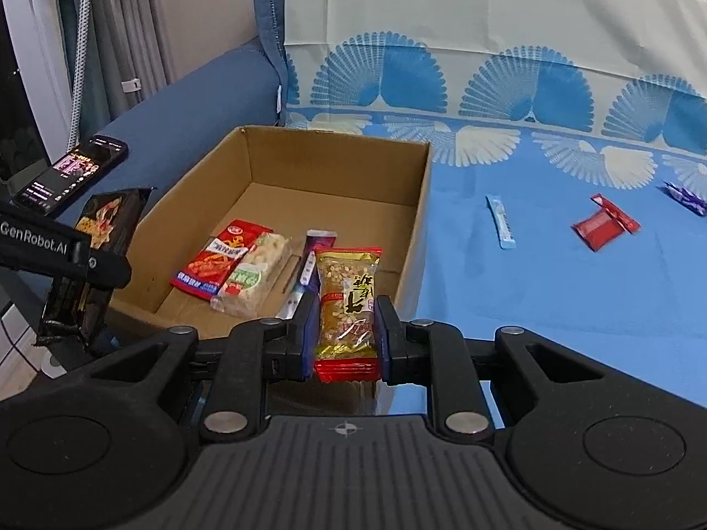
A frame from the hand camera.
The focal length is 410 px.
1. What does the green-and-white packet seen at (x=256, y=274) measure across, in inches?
My estimate is 1.9 inches.
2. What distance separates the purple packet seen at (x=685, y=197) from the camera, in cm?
56.5 centimetres.
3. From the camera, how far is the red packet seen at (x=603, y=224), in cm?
54.9 centimetres, roughly.
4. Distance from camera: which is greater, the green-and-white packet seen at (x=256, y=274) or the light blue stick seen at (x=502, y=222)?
the light blue stick
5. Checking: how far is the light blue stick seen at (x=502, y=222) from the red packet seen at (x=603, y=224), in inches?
Roughly 6.7 inches.
